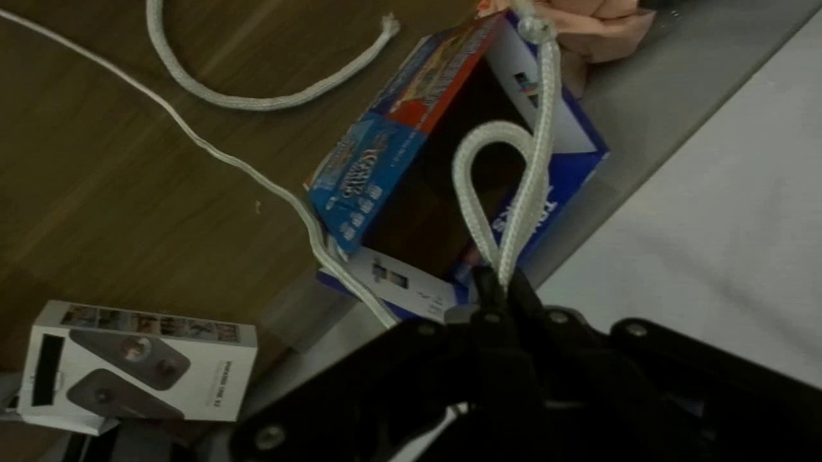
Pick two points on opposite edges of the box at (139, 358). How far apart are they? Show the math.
Physical size ≈ 12.2 cm
Edges: (132, 417), (145, 312)
Size in the image = √((145 − 132)² + (417 − 312)²) = 106 px
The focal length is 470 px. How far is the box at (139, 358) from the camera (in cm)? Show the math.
Distance from the camera = focal length × physical size / size in the image = 470 × 12.2 / 106 = 54.1 cm
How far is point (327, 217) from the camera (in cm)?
48.0
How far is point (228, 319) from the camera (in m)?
0.63
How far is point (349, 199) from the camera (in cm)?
45.0
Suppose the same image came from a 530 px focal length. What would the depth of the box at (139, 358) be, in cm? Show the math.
Distance from the camera = focal length × physical size / size in the image = 530 × 12.2 / 106 = 61.0 cm
